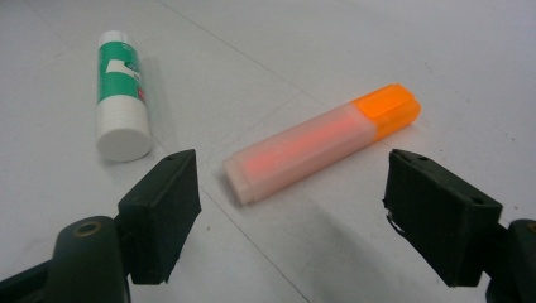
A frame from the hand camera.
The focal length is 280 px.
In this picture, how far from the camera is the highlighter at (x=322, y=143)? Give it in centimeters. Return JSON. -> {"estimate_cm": 14.1}
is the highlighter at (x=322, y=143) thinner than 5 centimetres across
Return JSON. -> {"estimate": true}
